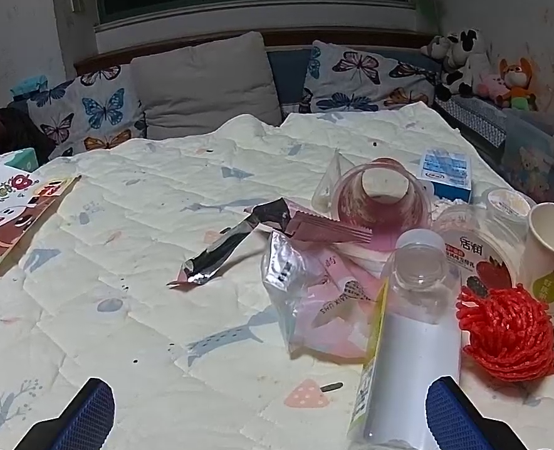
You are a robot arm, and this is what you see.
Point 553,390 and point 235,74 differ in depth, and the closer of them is point 553,390.
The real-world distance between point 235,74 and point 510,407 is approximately 62.7 inches.
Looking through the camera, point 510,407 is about 7.9 inches away.
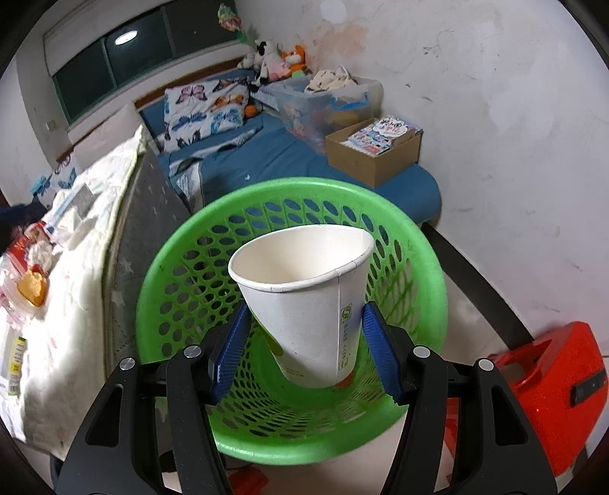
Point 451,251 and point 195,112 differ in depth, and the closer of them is point 451,251.
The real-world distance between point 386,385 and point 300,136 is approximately 37.6 inches.
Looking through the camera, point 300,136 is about 34.8 inches away.
